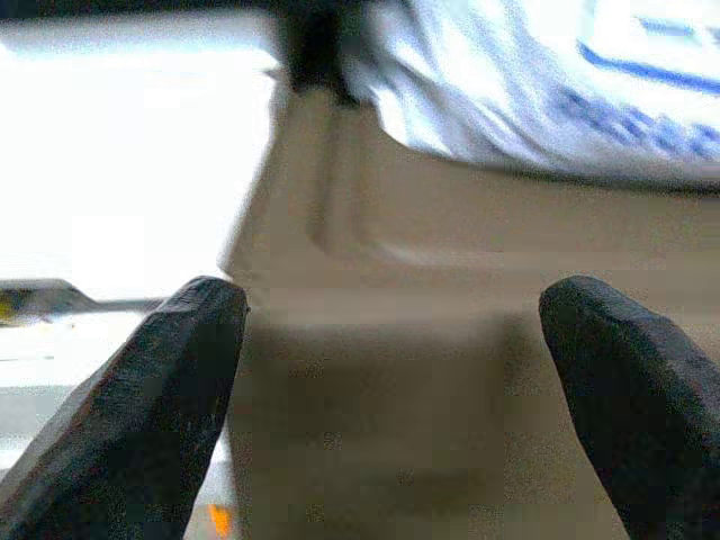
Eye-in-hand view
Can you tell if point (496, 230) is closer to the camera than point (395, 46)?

Yes.

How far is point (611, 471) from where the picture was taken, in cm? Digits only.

7.6

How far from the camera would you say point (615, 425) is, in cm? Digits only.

7.4

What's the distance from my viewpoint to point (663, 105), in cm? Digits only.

18.7

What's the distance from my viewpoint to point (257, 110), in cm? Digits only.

22.1

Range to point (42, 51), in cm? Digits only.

21.9

